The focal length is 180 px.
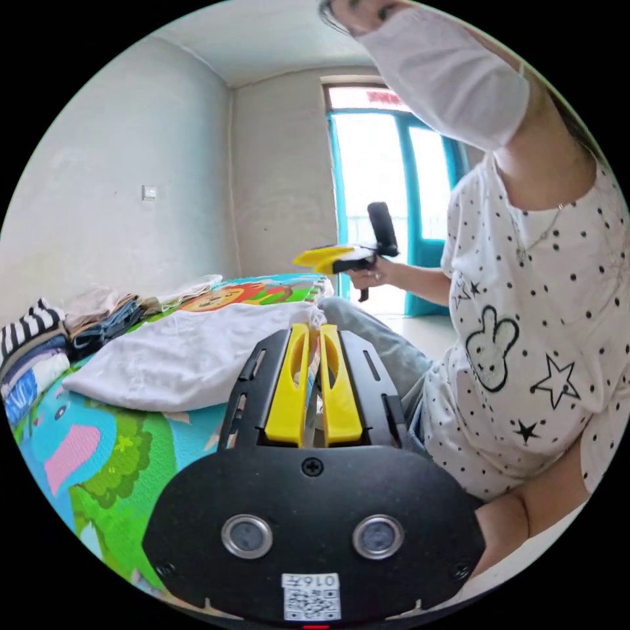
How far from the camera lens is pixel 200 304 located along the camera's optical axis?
68.0 centimetres

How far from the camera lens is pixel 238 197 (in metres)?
1.730

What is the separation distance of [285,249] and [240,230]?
59.8cm

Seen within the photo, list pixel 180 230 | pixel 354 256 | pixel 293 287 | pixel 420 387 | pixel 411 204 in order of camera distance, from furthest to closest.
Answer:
pixel 411 204 → pixel 180 230 → pixel 293 287 → pixel 420 387 → pixel 354 256

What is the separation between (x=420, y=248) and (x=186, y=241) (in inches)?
88.32

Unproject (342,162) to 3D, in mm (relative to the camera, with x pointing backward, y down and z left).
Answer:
(-1601, -1768, -271)

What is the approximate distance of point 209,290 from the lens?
3.039 feet

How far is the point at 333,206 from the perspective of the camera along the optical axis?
5.593 ft

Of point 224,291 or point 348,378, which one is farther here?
point 224,291

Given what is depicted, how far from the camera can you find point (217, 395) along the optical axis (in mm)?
219

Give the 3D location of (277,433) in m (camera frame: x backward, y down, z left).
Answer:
(-0.060, 0.041, 0.015)

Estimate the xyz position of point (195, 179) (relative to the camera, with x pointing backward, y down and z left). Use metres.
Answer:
(-1.131, -1.256, 1.080)

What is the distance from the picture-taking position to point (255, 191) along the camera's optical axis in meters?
1.694

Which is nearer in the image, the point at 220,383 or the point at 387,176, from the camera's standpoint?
the point at 220,383

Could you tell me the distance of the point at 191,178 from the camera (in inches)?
42.54

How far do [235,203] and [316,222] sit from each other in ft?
3.250

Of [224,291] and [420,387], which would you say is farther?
[224,291]

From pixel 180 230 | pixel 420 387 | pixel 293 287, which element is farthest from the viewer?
pixel 180 230

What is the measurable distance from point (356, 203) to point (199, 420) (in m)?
2.242

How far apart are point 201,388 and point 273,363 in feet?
0.691

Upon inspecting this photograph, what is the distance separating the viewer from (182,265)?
1179 millimetres

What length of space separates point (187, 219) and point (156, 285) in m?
0.627

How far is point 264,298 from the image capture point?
63.0 cm
